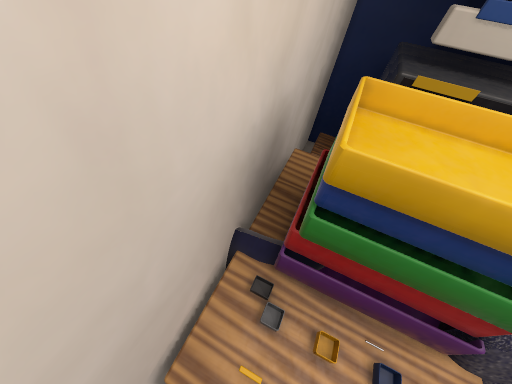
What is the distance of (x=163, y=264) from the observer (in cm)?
45.5

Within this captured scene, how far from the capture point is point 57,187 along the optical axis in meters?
0.20

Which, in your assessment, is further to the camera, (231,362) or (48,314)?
(231,362)

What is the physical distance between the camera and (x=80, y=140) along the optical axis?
0.657ft

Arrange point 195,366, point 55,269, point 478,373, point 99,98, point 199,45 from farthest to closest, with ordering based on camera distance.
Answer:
point 478,373
point 195,366
point 199,45
point 55,269
point 99,98

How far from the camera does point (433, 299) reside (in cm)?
64.8

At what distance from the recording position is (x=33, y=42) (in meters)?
0.15

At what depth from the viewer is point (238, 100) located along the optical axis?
47.5cm

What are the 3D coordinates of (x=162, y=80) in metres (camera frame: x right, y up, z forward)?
(-0.119, 0.142, 0.260)

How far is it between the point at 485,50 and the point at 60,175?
1936 mm

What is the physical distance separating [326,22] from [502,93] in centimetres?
112.4

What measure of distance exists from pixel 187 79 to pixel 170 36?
58mm

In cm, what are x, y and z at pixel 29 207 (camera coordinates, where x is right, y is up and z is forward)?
(-20.4, -1.4, 18.4)

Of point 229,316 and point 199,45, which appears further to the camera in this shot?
point 229,316

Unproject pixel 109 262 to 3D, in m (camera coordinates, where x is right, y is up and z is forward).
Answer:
(-0.216, -0.104, 0.301)

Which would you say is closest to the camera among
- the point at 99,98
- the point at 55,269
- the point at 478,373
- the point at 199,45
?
the point at 99,98

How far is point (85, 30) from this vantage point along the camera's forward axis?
171 millimetres

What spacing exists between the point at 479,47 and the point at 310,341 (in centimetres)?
178.9

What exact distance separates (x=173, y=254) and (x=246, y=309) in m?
0.51

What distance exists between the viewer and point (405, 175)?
433 mm

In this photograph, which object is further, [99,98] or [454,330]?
[454,330]

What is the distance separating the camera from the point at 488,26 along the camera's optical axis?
109.4 cm

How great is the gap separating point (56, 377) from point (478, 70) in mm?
2425
